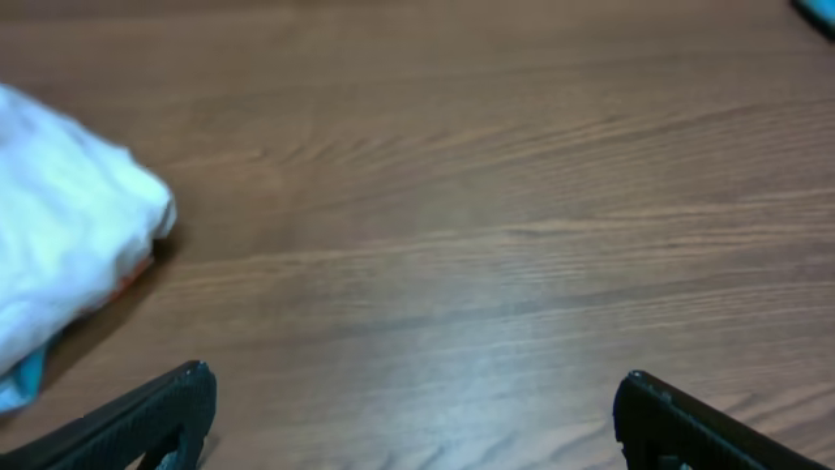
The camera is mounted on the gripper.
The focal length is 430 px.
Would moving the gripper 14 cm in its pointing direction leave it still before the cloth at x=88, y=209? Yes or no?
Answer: yes
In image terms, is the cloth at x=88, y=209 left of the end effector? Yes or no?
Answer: yes
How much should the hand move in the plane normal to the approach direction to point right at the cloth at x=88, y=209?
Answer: 21.3 cm to the left; 3.2 cm down
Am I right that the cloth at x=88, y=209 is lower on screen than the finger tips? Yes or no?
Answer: no
